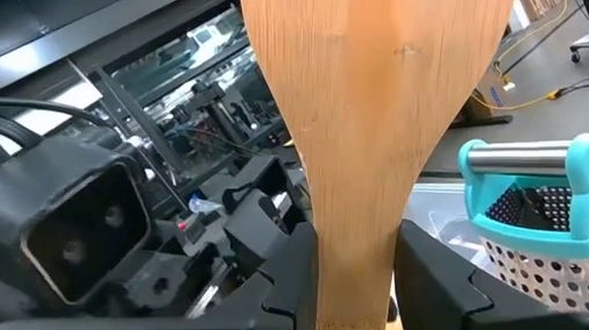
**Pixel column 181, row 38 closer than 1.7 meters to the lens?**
No.

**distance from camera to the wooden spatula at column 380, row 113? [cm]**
9.0

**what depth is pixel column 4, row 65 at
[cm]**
302.3

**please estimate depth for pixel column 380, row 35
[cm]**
8.3

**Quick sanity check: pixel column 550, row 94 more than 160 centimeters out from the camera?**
Yes.

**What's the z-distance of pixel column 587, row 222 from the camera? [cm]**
22.3

